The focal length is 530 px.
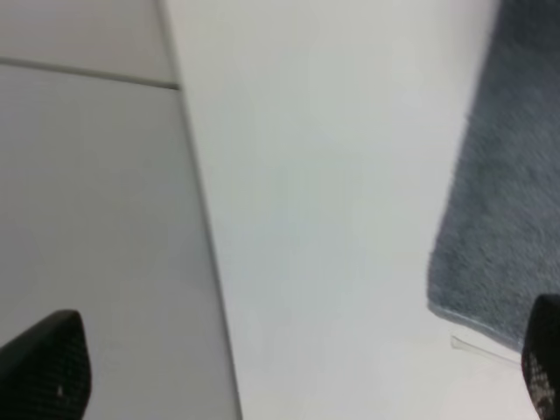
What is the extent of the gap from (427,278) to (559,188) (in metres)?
0.071

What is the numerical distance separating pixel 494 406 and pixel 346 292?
0.088 metres

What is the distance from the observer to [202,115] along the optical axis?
1.171 feet

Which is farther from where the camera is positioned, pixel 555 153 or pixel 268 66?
pixel 268 66

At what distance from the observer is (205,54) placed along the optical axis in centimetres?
34.4

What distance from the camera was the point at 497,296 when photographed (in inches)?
8.80

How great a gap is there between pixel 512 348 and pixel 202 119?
23.2cm

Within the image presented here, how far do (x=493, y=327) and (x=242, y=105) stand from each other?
18.7cm

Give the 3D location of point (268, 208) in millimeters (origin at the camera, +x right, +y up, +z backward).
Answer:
(-7, -1, -322)

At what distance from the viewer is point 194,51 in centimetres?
35.1

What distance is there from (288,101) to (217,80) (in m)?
0.066

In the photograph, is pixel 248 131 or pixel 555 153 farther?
pixel 248 131

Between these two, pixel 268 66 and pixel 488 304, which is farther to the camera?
pixel 268 66

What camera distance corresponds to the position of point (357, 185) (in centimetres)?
26.8

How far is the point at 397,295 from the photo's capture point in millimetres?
260

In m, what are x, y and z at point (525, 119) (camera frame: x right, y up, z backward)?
(0.095, 0.034, -0.207)

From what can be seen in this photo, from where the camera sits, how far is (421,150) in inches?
9.49

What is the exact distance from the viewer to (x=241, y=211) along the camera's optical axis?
1.122 feet

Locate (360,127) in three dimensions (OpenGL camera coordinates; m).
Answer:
(0.040, 0.040, -0.263)

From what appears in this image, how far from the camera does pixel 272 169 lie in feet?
1.026

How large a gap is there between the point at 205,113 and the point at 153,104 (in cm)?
11.6
